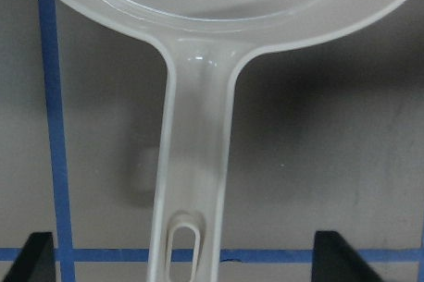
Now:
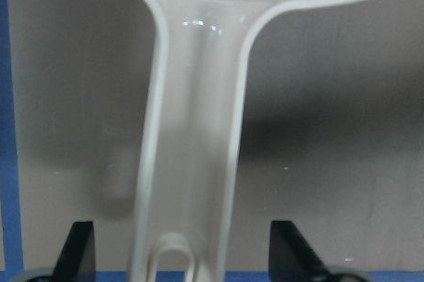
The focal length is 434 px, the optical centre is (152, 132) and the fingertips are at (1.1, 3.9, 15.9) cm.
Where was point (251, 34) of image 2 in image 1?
[237, 68]
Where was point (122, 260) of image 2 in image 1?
[148, 238]
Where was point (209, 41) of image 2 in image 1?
[207, 71]
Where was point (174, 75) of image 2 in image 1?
[182, 98]
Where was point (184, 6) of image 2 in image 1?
[187, 46]
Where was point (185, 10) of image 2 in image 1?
[188, 49]
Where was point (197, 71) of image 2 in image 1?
[199, 94]
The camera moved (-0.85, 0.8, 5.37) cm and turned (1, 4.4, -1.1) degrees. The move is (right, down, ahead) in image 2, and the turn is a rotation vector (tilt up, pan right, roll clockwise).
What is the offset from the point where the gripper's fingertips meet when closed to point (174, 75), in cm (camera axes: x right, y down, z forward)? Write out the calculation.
Match in image 1: (182, 98)
Lens distortion: small
Without the rotation = (182, 98) rotated by (-1, -4.4, 1.1) degrees = (149, 106)
Parallax in y = 106 − 75 = 31 px
Pixels from centre = 106 − 132 = -26 px
Depth = (focal length × move down − pixels from centre × move ahead) ÷ parallax = (434 × 0.8 − (-26) × 5.37) ÷ 31 = (347.2 − (-139.62)) ÷ 31 = 486.82 ÷ 31 = 15.7 cm
Right of the camera = (x − centre x) × depth ÷ focal length = (174 − 152) × 15.7 ÷ 434 = 0.8 cm
Down from the camera = (y − centre y) × depth ÷ focal length = (75 − 132) × 15.7 ÷ 434 = -2.1 cm
Offset = (right, down, depth) − fingertips = (0.8, -2.1, 15.7) − (1.1, 3.9, 15.9) = (-0.3, -6.0, -0.2) cm
Would the fingertips close on that exact spot? no
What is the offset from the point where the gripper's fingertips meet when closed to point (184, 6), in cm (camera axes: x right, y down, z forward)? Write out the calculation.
Match in image 1: (187, 46)
Lens distortion: small
Without the rotation = (187, 46) rotated by (-1, -4.4, 1.1) degrees = (155, 54)
Parallax in y = 54 − 6 = 48 px
Pixels from centre = 54 − 132 = -78 px
Depth = (focal length × move down − pixels from centre × move ahead) ÷ parallax = (434 × 0.8 − (-78) × 5.37) ÷ 48 = (347.2 − (-418.86)) ÷ 48 = 766.06 ÷ 48 = 16.0 cm
Right of the camera = (x − centre x) × depth ÷ focal length = (184 − 152) × 16.0 ÷ 434 = 1.2 cm
Down from the camera = (y − centre y) × depth ÷ focal length = (6 − 132) × 16.0 ÷ 434 = -4.6 cm
Offset = (right, down, depth) − fingertips = (1.2, -4.6, 16.0) − (1.1, 3.9, 15.9) = (0.1, -8.5, 0.1) cm
Would the fingertips close on that exact spot? no
